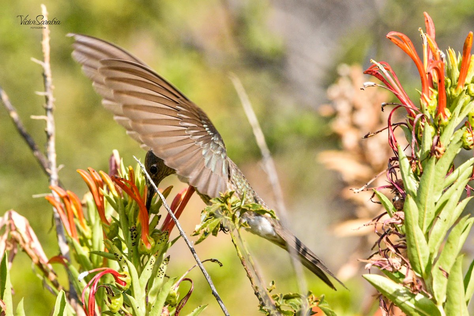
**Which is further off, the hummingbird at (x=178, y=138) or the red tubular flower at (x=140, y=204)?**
hummingbird

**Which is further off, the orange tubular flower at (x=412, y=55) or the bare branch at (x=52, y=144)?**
bare branch

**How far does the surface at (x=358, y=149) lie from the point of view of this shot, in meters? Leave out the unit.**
0.633

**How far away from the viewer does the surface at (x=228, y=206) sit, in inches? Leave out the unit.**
14.9

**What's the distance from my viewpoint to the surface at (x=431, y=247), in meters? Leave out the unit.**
0.348

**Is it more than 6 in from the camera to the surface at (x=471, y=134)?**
yes

